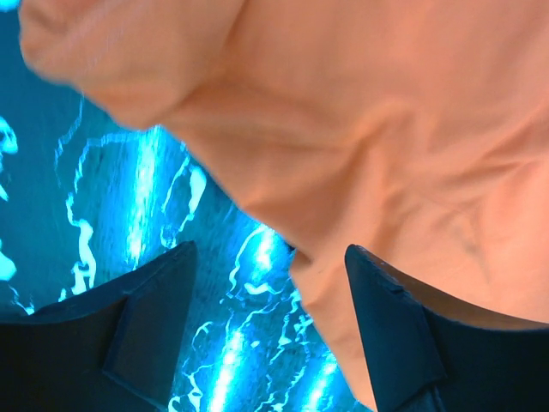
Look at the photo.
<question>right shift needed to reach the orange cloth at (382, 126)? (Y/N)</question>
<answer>Y</answer>
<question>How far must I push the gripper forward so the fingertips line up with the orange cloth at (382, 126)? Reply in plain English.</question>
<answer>Moving straight along its axis, the tool tip reaches the level of the orange cloth at (382, 126) after 71 millimeters.</answer>
